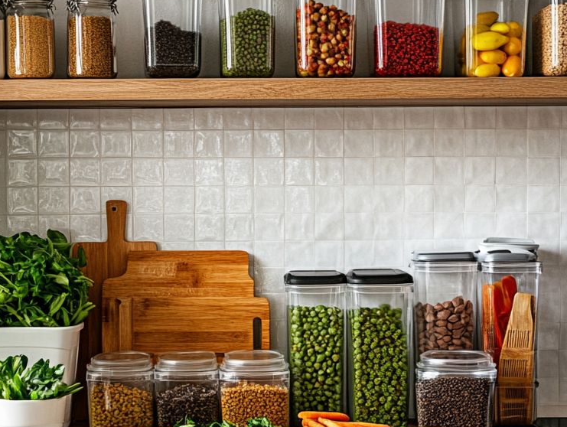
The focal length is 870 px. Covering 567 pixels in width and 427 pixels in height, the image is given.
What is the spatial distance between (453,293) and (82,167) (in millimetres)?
895

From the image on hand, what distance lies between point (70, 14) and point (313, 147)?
2.01 feet

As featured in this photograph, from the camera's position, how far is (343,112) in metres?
2.03

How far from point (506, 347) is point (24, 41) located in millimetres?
1202

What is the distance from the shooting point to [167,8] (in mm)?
1801

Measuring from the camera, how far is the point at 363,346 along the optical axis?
183 cm

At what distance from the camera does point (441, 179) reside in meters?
2.04

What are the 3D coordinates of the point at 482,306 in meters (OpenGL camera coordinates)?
(0.43, -0.20, -1.89)

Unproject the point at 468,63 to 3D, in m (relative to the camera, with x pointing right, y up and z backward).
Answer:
(0.38, 0.31, -1.79)

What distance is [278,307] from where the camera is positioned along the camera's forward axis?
2.03 metres

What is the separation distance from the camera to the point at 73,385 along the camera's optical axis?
165cm

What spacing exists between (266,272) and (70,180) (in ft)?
1.65

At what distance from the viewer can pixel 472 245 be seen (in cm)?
204

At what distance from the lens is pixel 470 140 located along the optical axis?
2042 millimetres

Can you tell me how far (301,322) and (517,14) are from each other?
0.78m

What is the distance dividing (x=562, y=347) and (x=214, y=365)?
0.83 m

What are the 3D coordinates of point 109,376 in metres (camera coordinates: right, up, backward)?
(-0.36, -0.34, -1.78)

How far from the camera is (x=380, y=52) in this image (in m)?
1.79
